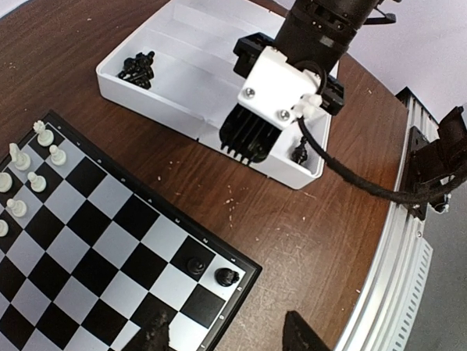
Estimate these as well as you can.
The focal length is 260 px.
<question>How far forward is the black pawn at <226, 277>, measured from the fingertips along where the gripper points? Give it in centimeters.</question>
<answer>11.0 cm</answer>
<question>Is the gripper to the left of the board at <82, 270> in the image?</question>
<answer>no</answer>
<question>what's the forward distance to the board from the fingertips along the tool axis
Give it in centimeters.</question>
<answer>8.8 cm</answer>
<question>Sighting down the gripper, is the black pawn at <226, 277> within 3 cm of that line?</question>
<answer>no</answer>
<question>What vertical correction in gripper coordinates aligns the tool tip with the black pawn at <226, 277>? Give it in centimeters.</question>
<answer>down 7.9 cm</answer>
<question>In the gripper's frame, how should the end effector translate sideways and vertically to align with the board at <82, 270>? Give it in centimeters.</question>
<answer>left 12.6 cm / down 6.1 cm</answer>
